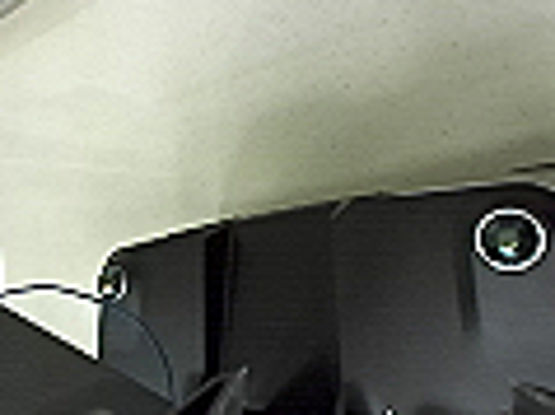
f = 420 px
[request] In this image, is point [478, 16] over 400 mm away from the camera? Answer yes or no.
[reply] yes
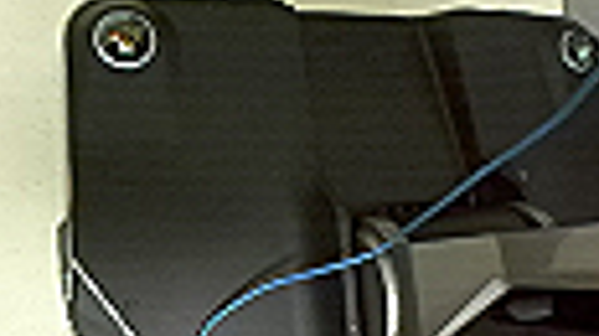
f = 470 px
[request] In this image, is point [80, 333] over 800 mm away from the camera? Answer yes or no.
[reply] no
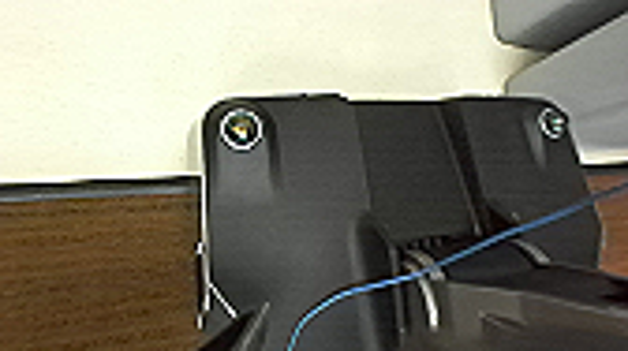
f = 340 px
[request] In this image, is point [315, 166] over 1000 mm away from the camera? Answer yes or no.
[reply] no
